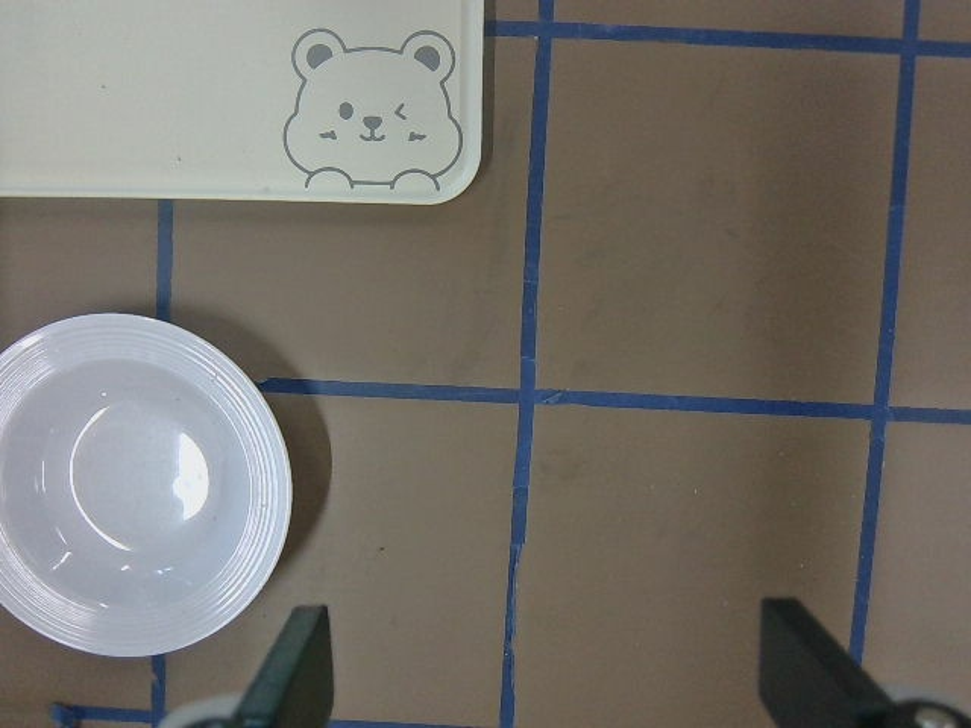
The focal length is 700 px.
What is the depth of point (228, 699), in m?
0.493
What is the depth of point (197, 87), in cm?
45.7
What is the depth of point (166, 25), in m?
0.454
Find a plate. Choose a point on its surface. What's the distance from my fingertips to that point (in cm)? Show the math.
Where the fingertips would meet: pixel (542, 622), depth: about 16.0 cm
Plate: pixel (146, 466), depth: about 47.5 cm
Forward = object depth - fingertip depth = 47.5 - 16.0 = 31.5 cm
Right of the fingertips: about -24.7 cm
Down from the fingertips: about 1.3 cm
Total distance = sqrt(forward^2 + right^2 + down^2) = sqrt(31.5^2 + (-24.7)^2 + 1.3^2) = 40.1 cm
